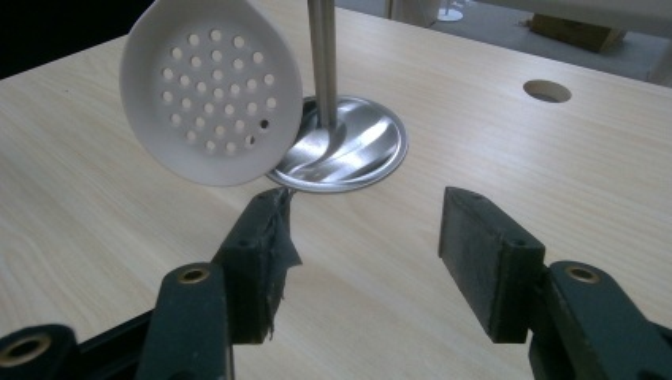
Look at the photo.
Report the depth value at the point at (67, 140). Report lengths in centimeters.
Seen from the camera, the point at (67, 140) lies at a depth of 35.0 cm.
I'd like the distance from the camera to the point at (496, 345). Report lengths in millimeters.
From the lens, the point at (496, 345) is about 194 mm away.
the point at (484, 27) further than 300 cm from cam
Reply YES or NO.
NO.
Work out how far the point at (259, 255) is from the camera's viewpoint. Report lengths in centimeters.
Looking through the camera, the point at (259, 255) is about 7.1 cm away.
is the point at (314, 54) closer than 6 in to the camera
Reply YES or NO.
NO.
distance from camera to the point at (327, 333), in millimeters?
Along the camera's viewing axis, the point at (327, 333) is 204 mm out.
